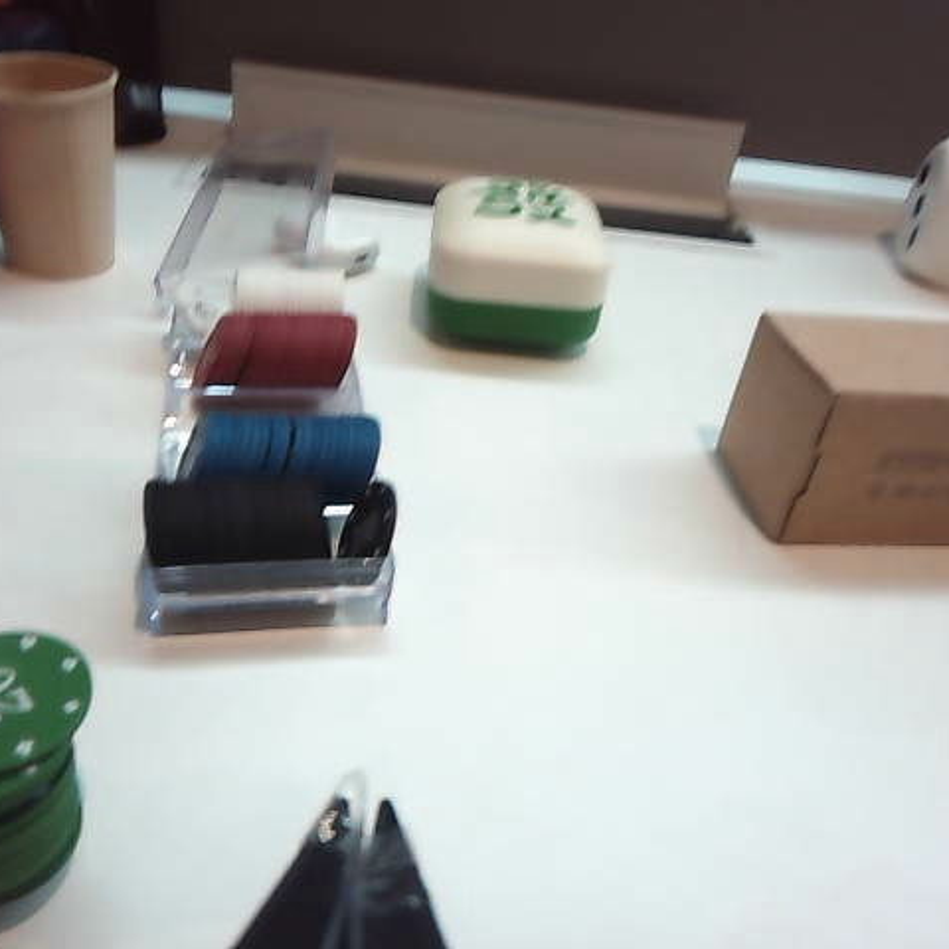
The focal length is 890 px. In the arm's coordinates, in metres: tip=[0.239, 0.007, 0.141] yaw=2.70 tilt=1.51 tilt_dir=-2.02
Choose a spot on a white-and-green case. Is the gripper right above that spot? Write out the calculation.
White-and-green case: at (518, 263)
Going straight down, the gripper lands: below the picture
Gap right in the picture ≈ 0.043 m
Gap up in the picture ≈ 0.341 m
Picture right, in the arm's axes = (cos(yaw), sin(yaw)) = (cos(2.70), sin(2.70)) = (-0.904, 0.427)
Picture up, in the arm's axes = (-sin(yaw), cos(yaw)) = (-0.427, -0.904)
Move = gap right × picture right + gap up × picture up = 0.043 × (-0.904, 0.427) + 0.341 × (-0.427, -0.904) = (-0.184, -0.290) m
Goal = tip + move = (0.239, 0.007) + (-0.184, -0.290) = (0.055, -0.283) m
Distance to move = √((-0.184)² + (-0.290)²) = 0.343 m
Lined up (within 0.02 m)? 0.343 ≥ 0.02, so no
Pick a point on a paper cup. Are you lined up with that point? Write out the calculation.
Paper cup: at (36, 161)
Going straight down, the gripper lands: below the picture
Gap right in the picture ≈ -0.182 m
Gap up in the picture ≈ 0.369 m
Picture right, in the arm's axes = (cos(yaw), sin(yaw)) = (cos(2.70), sin(2.70)) = (-0.904, 0.427)
Picture up, in the arm's axes = (-sin(yaw), cos(yaw)) = (-0.427, -0.904)
Move = gap right × picture right + gap up × picture up = -0.182 × (-0.904, 0.427) + 0.369 × (-0.427, -0.904) = (0.007, -0.411) m
Goal = tip + move = (0.239, 0.007) + (0.007, -0.411) = (0.246, -0.404) m
Distance to move = √(0.007² + (-0.411)²) = 0.411 m
Lined up (within 0.02 m)? 0.411 ≥ 0.02, so no
